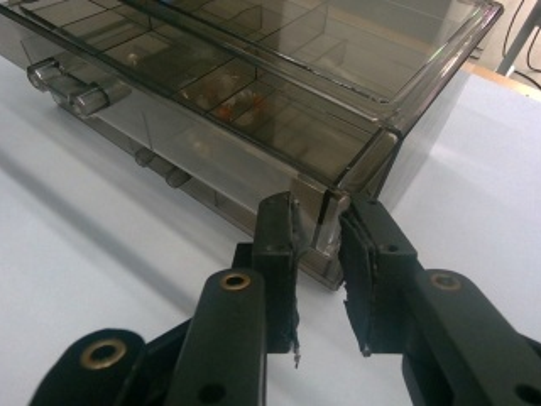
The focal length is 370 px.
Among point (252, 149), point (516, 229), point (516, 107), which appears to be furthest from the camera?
point (516, 107)

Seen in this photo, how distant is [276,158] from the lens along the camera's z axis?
96mm

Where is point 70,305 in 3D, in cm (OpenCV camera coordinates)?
(-9.5, 4.9, 17.9)

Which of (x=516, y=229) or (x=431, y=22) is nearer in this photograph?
(x=431, y=22)

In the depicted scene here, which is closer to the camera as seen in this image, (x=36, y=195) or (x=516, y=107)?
(x=36, y=195)

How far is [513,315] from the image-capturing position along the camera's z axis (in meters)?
0.181

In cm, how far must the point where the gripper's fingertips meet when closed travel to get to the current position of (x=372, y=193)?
2.0

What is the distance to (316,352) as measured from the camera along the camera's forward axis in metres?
0.168

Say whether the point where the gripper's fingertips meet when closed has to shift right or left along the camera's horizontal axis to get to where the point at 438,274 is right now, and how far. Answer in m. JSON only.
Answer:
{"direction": "right", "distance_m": 0.019}

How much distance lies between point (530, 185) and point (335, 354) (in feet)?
0.602

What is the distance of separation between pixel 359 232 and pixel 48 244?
0.591 feet

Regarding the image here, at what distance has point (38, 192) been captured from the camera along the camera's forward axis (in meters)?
0.221

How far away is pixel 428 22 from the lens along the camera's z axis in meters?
0.197

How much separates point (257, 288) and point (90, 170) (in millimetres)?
201

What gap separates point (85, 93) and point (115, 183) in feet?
0.306

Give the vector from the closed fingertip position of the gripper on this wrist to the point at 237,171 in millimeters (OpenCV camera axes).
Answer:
(-24, -16, 5)

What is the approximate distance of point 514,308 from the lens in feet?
0.602

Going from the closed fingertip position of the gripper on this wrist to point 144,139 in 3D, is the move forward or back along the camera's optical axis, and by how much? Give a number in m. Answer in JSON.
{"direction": "forward", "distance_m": 0.044}

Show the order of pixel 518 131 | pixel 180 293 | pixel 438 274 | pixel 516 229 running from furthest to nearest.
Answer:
pixel 518 131 > pixel 516 229 > pixel 180 293 > pixel 438 274

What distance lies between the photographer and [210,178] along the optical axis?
0.135 meters

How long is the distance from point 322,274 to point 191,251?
0.071 metres

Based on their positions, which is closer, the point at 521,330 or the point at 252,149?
the point at 252,149

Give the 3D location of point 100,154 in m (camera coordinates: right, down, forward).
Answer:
(-0.110, -0.031, 0.242)

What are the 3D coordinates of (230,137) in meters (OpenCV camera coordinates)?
(-0.011, -0.018, 0.103)

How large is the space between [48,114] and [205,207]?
5.63 inches

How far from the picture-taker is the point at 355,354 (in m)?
0.167

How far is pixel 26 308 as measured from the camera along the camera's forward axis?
0.177 meters
